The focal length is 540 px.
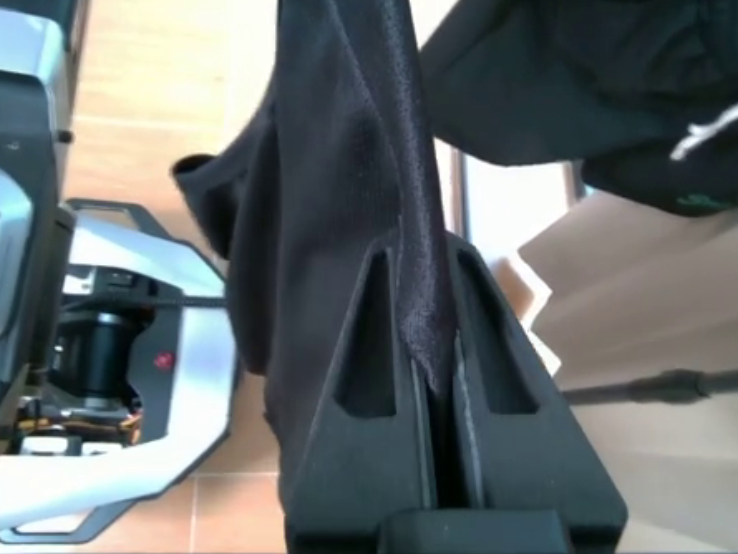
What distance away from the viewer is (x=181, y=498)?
1.150 metres

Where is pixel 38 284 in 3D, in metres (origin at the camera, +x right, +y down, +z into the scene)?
(-0.257, 0.006, 0.418)

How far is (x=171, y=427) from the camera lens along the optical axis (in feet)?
3.140

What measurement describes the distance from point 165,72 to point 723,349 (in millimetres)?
1371

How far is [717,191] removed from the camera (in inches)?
28.67

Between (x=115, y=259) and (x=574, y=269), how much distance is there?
37.76 inches

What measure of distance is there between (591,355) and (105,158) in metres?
1.213

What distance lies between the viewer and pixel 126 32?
1.391 meters

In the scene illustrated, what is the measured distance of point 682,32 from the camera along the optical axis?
1.658 ft

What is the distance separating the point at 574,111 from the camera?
70.4 cm

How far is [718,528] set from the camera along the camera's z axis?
0.803m

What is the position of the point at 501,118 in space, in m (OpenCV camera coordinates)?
(0.185, -0.222, 0.741)

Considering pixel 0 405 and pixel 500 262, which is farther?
pixel 500 262

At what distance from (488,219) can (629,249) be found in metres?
0.445

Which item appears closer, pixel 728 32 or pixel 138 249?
pixel 728 32

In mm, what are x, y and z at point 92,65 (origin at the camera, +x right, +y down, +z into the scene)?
(-698, -534, 1344)

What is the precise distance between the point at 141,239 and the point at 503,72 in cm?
74.8

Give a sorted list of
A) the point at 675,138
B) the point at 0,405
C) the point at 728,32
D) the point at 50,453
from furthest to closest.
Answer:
the point at 50,453, the point at 675,138, the point at 728,32, the point at 0,405

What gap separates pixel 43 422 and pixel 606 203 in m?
1.148

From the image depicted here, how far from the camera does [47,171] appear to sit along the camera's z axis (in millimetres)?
401

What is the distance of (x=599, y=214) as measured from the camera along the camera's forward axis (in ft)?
3.594

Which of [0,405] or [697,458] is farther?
[697,458]

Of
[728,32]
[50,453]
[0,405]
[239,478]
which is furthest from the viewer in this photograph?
[239,478]
